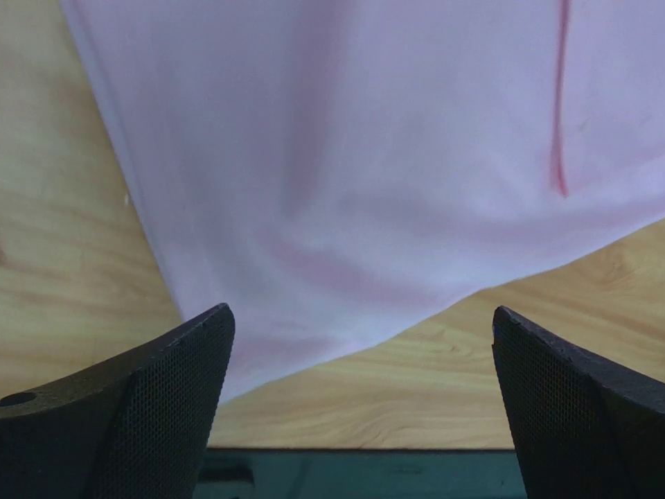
How far does the camera sit from the pink cloth near x=384, y=156, in centimetres? Answer in a sentence.
Answer: From the look of it, the pink cloth near x=384, y=156 is 19.7 cm from the camera.
Give me the depth of pixel x=401, y=39. I need it in centimetres. Answer in a sentence.
Answer: The camera is separated from pixel x=401, y=39 by 17.7 cm.
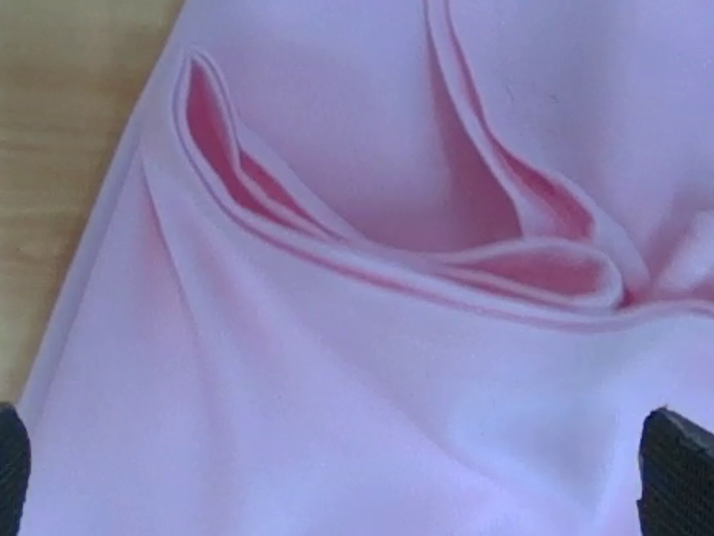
How far does the camera sit from pixel x=321, y=187, in centimetres? Answer in a sentence.
Answer: From the look of it, pixel x=321, y=187 is 26.9 cm from the camera.
Give me the depth of the pink cloth near x=452, y=436. I need it in centimetres. Answer in a sentence.
Answer: The camera is separated from the pink cloth near x=452, y=436 by 27.9 cm.
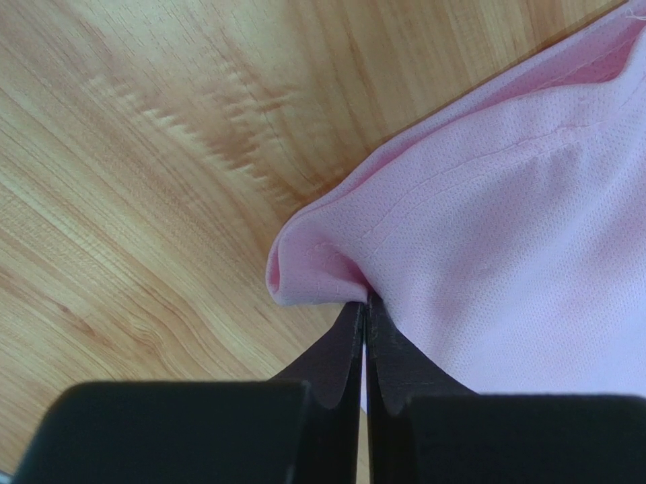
How far does the camera sit from the pink shirt near x=588, y=202, in centimetres? Answer in a sentence.
Answer: From the look of it, the pink shirt near x=588, y=202 is 12.8 cm from the camera.
Give me the depth of pixel x=310, y=298. I need it in centimetres. Answer in a sentence.
Answer: The camera is separated from pixel x=310, y=298 by 14.3 cm.
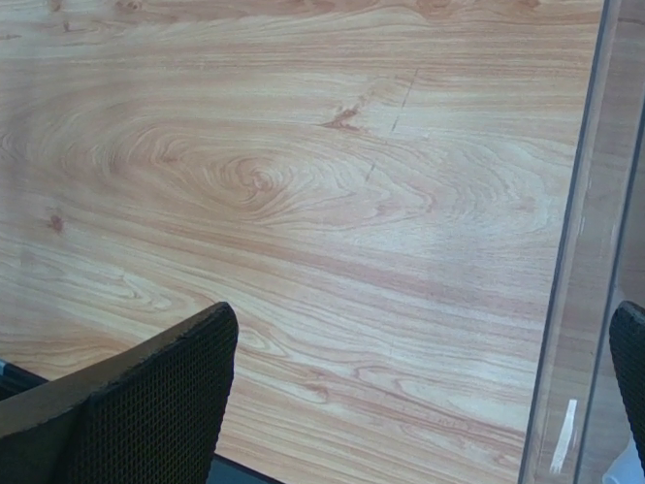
How far does the camera sit from pixel x=441, y=364, in centimetres? Answer in a sentence.
Answer: From the look of it, pixel x=441, y=364 is 29.6 cm from the camera.
Give me the depth of the bin wall near x=589, y=249. I need it in centimetres. Answer in a sentence.
Answer: The camera is separated from the bin wall near x=589, y=249 by 25.0 cm.
